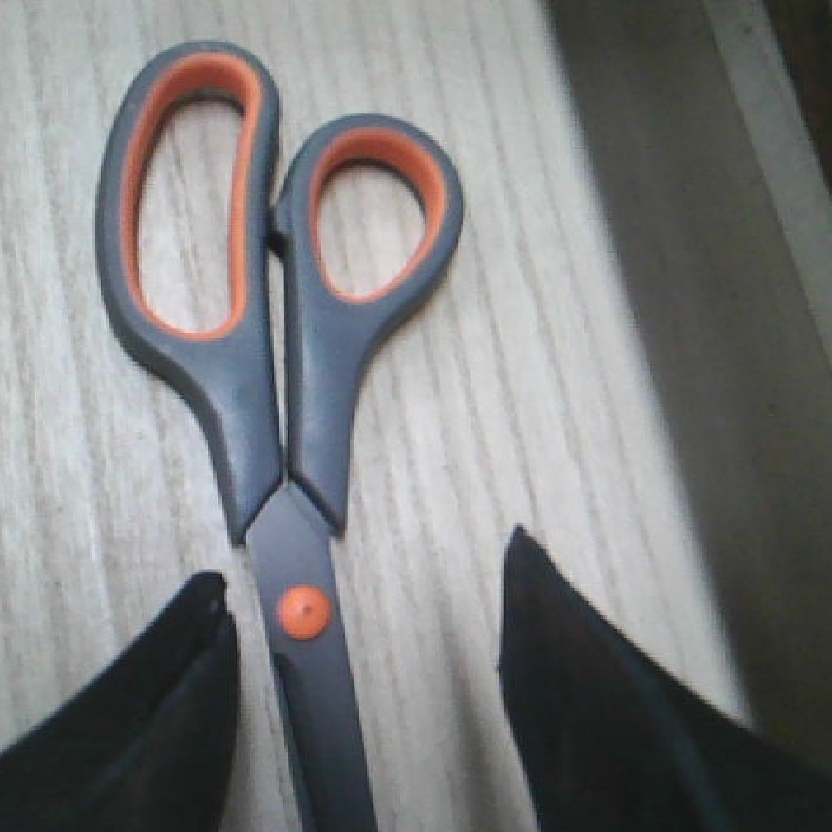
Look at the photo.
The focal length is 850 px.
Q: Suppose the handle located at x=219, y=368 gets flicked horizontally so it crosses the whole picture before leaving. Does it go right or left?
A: right
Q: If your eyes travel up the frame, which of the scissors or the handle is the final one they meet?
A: the handle
